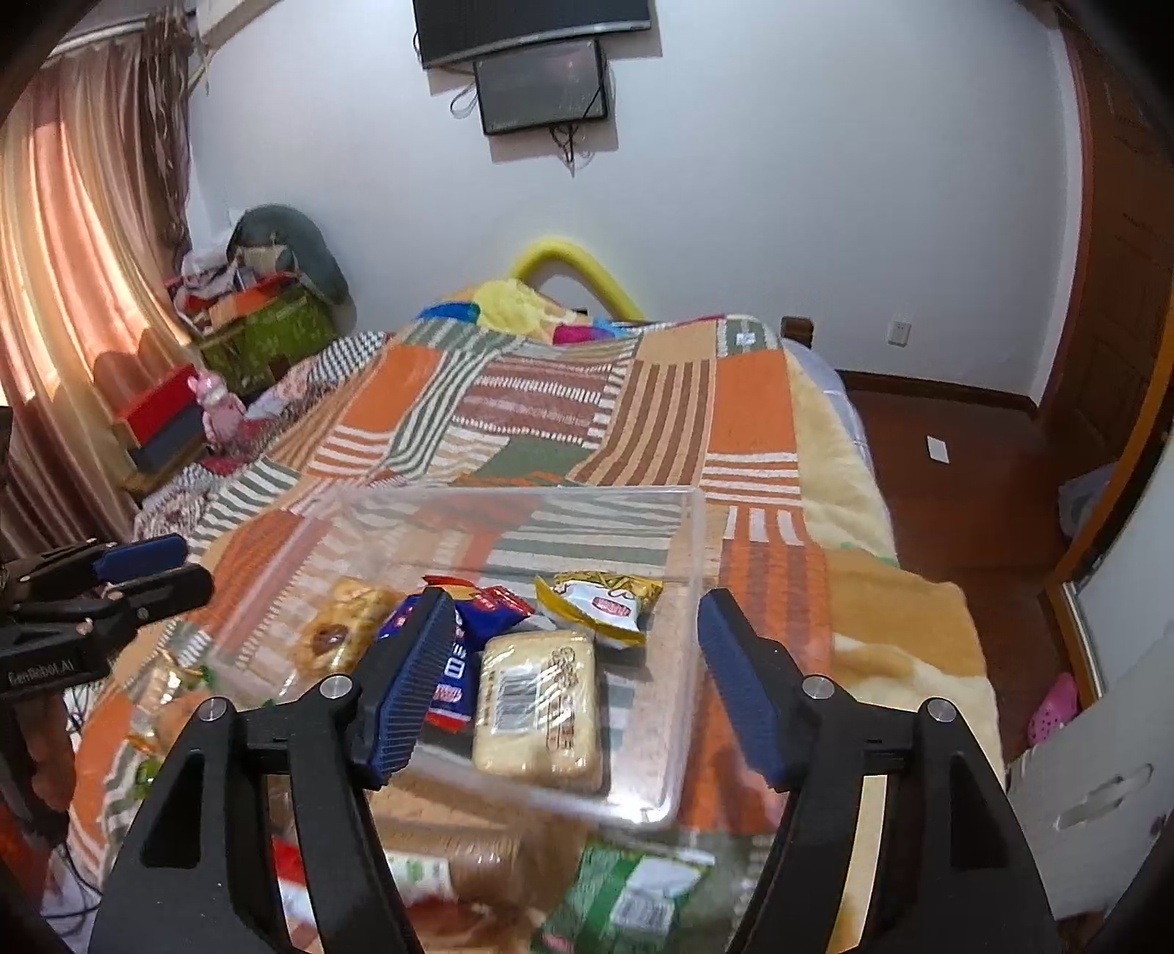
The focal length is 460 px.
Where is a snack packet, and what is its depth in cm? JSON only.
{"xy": [609, 604], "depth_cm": 21.3}
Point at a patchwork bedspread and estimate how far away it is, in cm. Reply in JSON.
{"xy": [706, 405], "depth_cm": 52.8}
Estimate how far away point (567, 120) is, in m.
1.009
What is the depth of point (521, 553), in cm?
30.8
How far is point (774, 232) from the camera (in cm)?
118.0
